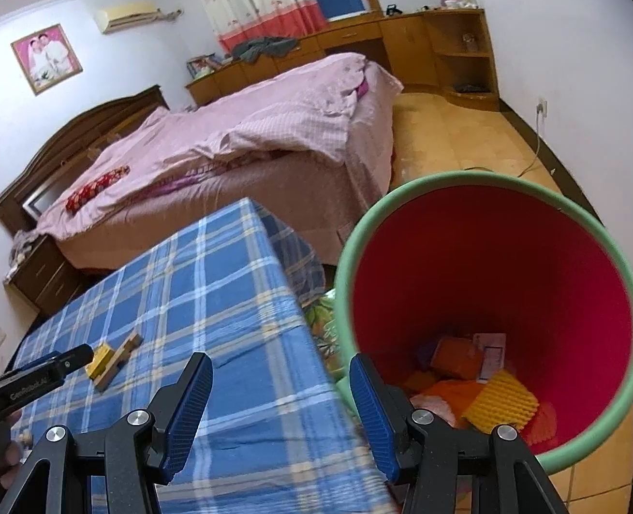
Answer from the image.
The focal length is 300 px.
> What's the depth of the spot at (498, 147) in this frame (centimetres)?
approx. 137.9 centimetres
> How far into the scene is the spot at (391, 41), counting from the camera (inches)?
approx. 83.7 inches
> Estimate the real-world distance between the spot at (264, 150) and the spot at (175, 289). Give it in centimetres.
approx. 54.6 centimetres
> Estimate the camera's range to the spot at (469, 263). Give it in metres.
approx. 0.290 metres
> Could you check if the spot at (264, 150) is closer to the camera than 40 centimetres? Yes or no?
no
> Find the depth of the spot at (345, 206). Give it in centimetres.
approx. 77.0 centimetres
